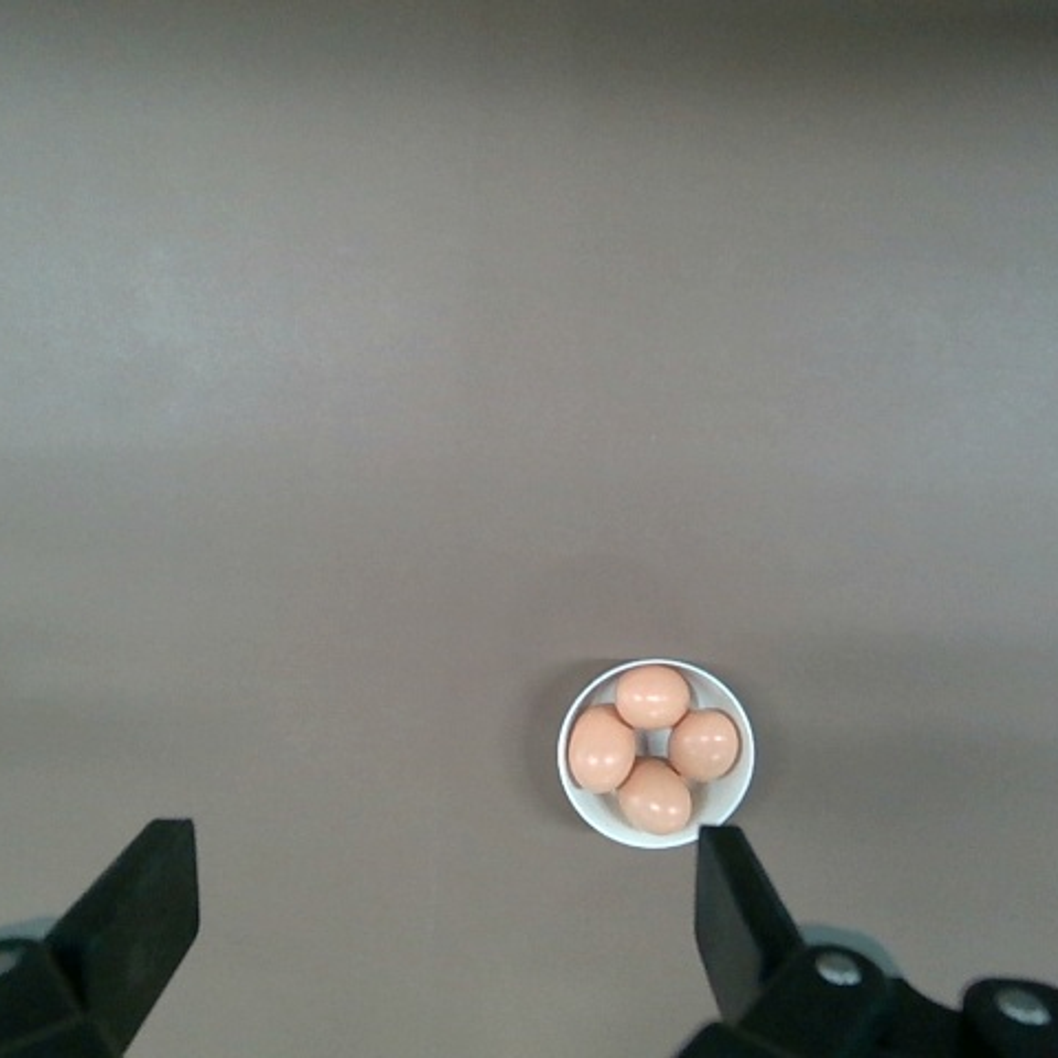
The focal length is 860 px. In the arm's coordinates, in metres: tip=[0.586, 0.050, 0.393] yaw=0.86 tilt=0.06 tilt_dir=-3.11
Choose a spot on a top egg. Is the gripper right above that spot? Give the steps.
Top egg: at (653, 693)
Where the gripper would land: (514, 582)
Gap right in the picture ~ 0.084 m
Gap up in the picture ~ -0.061 m
Picture right, in the arm's axes = (cos(yaw), sin(yaw)) = (cos(0.86), sin(0.86)) = (0.652, 0.758)
Picture up, in the arm's axes = (-sin(yaw), cos(yaw)) = (-0.758, 0.652)
Move = gap right * picture right + gap up * picture up = 0.084 * (0.652, 0.758) + (-0.061) * (-0.758, 0.652) = (0.101, 0.024) m
Target = tip + move = (0.586, 0.050) + (0.101, 0.024) = (0.687, 0.074) m
Length of the move = sqrt(0.101**2 + 0.024**2) = 0.104 m
Lined up (within 0.02 m)? 0.104 >= 0.02, so no
